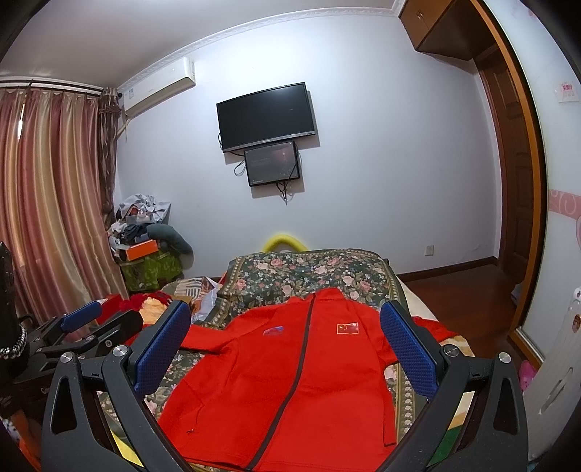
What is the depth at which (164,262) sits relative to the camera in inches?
66.57

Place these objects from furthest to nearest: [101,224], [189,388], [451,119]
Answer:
[101,224] > [451,119] > [189,388]

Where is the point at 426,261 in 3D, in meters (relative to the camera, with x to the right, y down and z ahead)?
(1.228, 0.194, 1.637)

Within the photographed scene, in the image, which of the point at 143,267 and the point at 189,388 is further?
the point at 143,267

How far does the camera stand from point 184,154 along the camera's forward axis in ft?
5.559

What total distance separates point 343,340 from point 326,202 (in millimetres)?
1270

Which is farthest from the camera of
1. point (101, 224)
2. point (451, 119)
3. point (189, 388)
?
point (101, 224)

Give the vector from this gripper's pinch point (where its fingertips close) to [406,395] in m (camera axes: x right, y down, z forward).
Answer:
(0.232, 0.261, 0.170)

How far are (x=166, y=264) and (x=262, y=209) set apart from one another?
950 mm

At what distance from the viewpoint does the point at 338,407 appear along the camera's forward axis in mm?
288

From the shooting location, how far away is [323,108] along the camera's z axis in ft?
4.742

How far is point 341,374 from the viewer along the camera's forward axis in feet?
1.283

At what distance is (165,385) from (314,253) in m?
0.874

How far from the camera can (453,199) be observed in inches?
57.30

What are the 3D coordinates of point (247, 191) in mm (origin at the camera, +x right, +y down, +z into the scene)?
(-285, -373, 1709)

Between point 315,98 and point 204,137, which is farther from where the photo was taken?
point 204,137

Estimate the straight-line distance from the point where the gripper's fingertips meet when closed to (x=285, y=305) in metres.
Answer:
0.609

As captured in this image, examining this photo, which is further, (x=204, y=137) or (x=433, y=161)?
(x=204, y=137)

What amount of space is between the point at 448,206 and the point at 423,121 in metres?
0.726

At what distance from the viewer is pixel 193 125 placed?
1613 mm

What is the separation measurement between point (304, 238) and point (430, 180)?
3.724ft

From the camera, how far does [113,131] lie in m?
1.598

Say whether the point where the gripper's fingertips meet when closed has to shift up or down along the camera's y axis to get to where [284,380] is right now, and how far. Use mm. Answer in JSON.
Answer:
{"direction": "down", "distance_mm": 264}

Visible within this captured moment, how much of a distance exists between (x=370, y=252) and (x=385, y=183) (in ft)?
2.531

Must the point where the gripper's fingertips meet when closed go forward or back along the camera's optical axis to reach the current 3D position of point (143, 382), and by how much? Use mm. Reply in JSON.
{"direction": "back", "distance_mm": 71}

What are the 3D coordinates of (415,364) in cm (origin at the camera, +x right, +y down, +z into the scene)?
(5.5, 5.2, 7.1)

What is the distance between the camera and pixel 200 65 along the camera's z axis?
1441 millimetres
